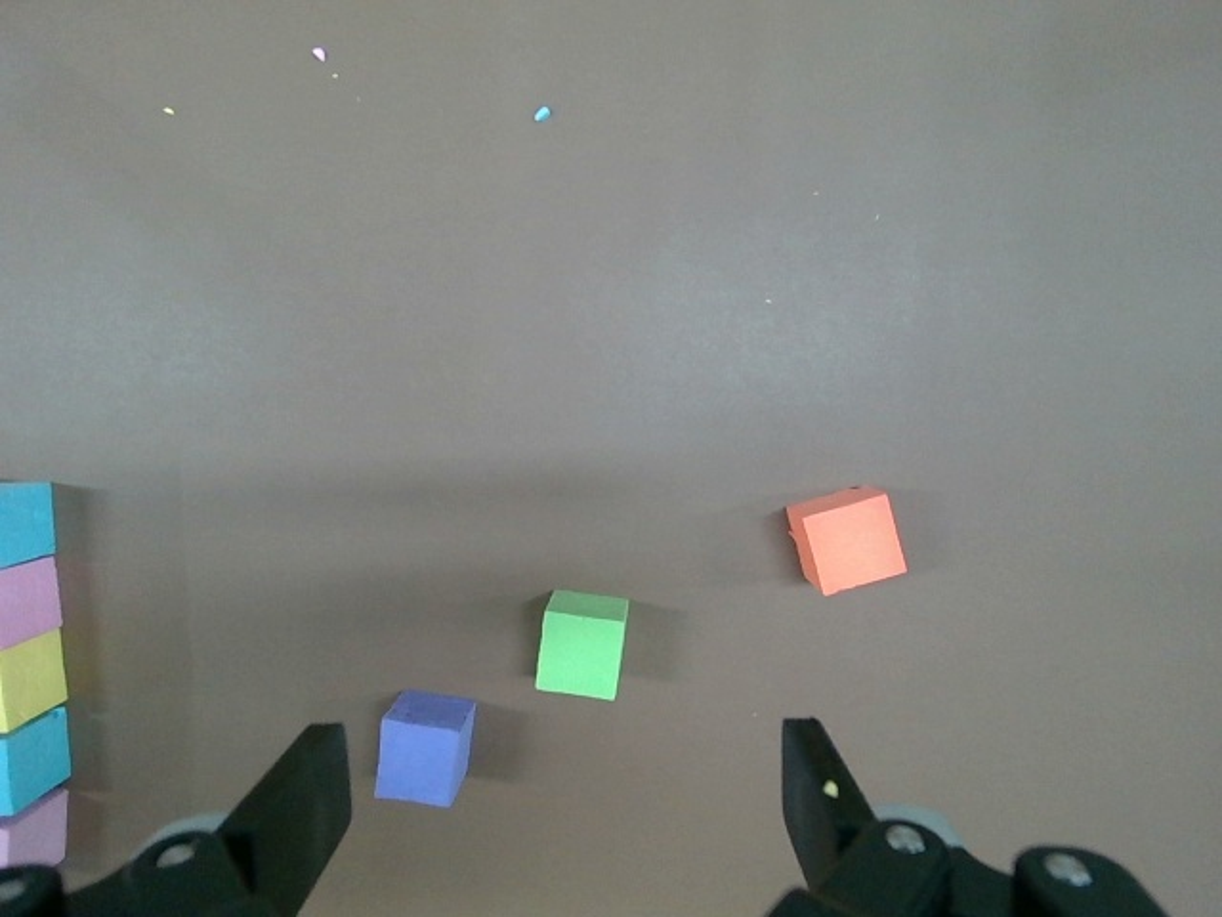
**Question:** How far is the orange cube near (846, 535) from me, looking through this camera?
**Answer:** roughly 51.6cm

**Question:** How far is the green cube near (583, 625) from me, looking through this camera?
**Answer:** roughly 53.1cm

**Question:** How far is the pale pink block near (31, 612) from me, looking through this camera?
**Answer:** roughly 57.7cm

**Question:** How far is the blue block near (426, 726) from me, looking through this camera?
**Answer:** roughly 54.4cm

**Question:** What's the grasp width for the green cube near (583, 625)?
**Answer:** roughly 5.6cm

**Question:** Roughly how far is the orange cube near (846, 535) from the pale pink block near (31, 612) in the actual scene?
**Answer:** roughly 62.9cm

